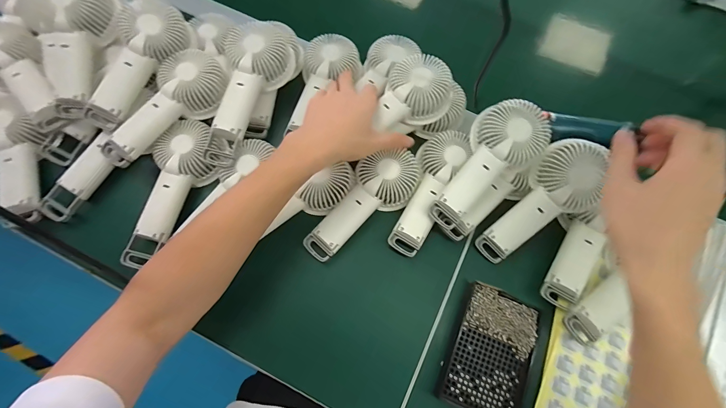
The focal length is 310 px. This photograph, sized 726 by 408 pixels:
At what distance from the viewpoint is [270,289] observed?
15.76 inches

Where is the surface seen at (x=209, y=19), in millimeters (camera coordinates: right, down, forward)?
(-228, -274, 465)

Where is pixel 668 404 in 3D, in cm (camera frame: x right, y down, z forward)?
(23.7, 15.6, 24.2)

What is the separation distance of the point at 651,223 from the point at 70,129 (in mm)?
660

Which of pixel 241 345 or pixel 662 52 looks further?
pixel 662 52

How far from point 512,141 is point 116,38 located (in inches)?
20.84

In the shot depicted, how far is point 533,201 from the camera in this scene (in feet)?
1.243

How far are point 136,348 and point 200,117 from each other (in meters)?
0.284

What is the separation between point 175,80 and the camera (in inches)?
15.46

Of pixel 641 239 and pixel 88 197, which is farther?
pixel 88 197

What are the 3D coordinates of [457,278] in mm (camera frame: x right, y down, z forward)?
(121, 96, 403)

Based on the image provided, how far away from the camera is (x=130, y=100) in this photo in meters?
0.411

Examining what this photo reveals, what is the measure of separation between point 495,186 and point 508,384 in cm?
23.4

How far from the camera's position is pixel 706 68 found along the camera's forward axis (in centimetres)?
65.1

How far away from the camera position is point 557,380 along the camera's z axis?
36.7cm

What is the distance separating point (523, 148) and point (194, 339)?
1.974ft

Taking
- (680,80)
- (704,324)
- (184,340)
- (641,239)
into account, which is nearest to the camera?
(641,239)

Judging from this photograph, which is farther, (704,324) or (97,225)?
(97,225)

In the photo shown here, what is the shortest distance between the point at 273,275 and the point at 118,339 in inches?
6.62

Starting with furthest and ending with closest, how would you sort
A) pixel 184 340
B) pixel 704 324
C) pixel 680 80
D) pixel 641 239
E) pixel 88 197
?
pixel 680 80 > pixel 184 340 > pixel 88 197 > pixel 704 324 > pixel 641 239

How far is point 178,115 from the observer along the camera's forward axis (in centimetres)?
40.5

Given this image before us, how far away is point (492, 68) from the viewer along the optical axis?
35.98 inches

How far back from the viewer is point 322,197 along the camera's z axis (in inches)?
15.81
